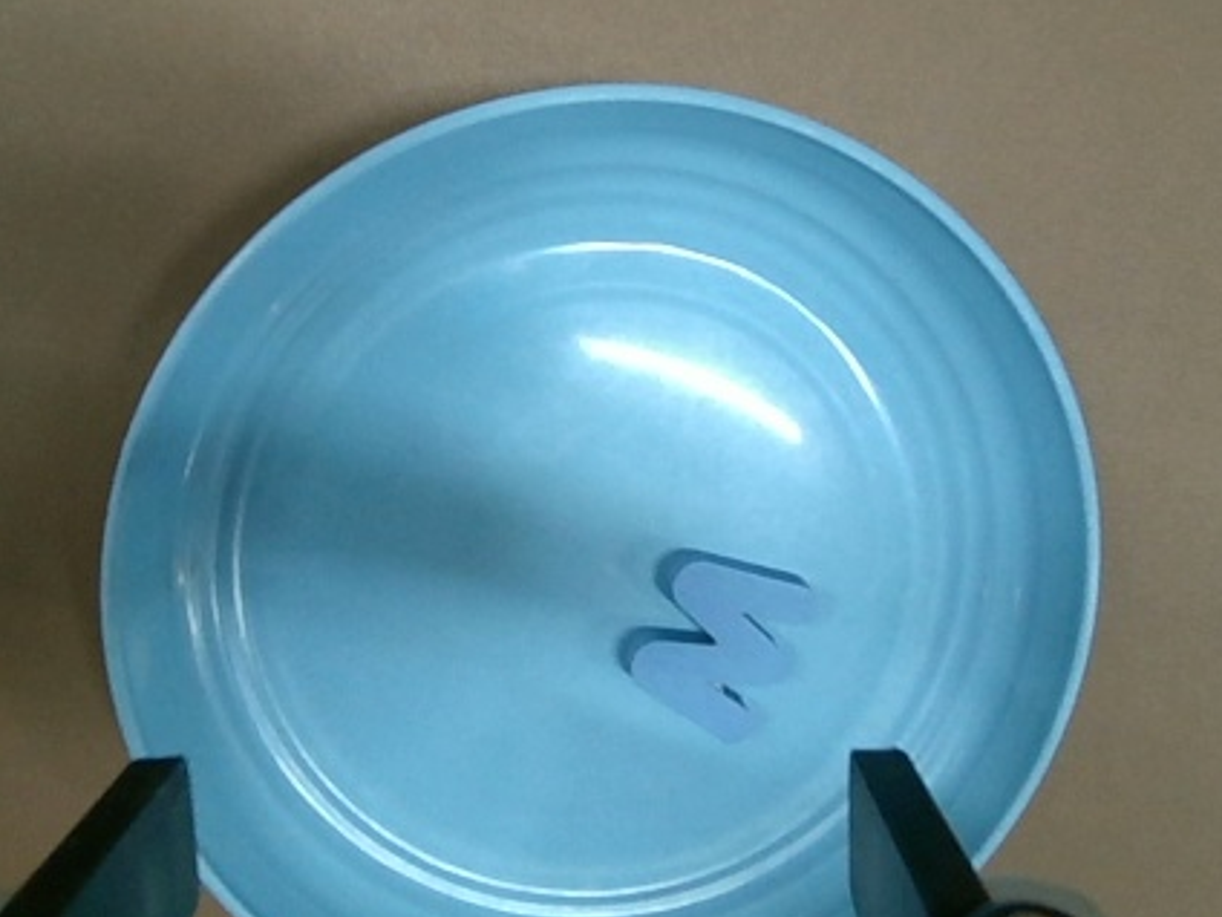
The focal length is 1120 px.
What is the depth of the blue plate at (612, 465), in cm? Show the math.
Real size ≈ 19.2 cm
Edge pixels: (105, 566), (1096, 566)
Apparent size = 1096 - 105 = 991 px
Distance from the camera = focal length × real size / apparent size = 1120 × 19.2 / 991 = 21.7 cm
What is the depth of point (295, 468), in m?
0.223
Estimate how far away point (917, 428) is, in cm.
23.8
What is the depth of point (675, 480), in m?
0.235
